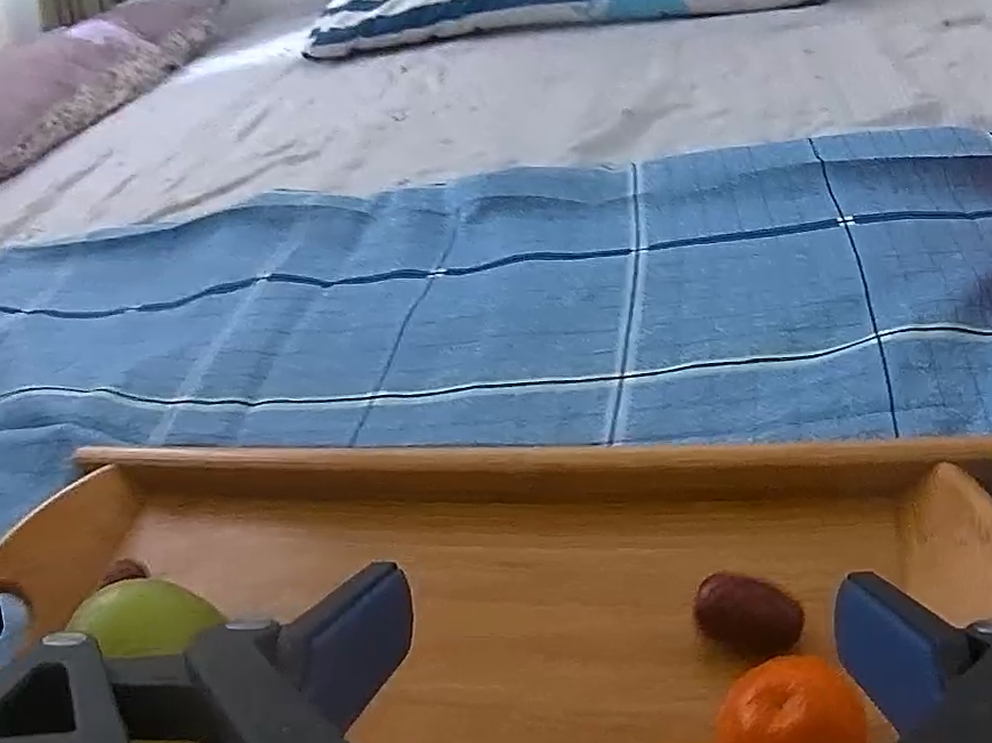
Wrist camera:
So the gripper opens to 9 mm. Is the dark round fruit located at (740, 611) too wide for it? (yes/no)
yes
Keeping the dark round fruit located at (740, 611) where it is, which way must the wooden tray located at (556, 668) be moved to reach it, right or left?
right
